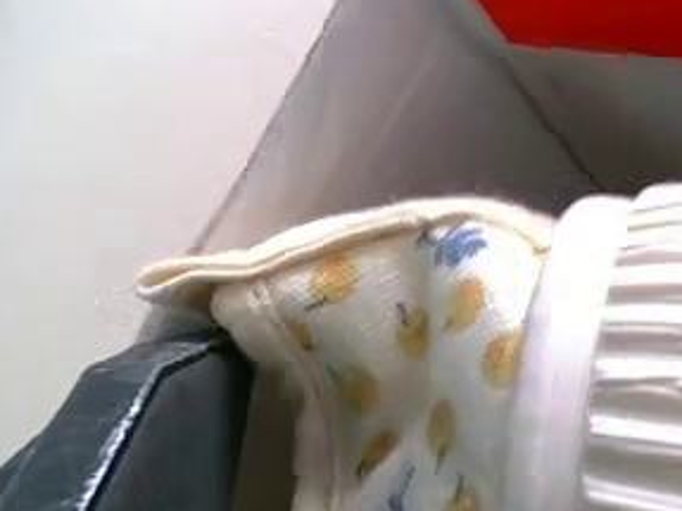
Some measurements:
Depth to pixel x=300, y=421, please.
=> It's about 97 mm away.
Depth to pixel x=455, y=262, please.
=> It's about 80 mm away.
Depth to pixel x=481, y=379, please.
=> It's about 74 mm away.
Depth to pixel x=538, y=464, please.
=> It's about 63 mm away.
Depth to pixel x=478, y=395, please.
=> It's about 74 mm away.
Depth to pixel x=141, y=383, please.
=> It's about 80 mm away.
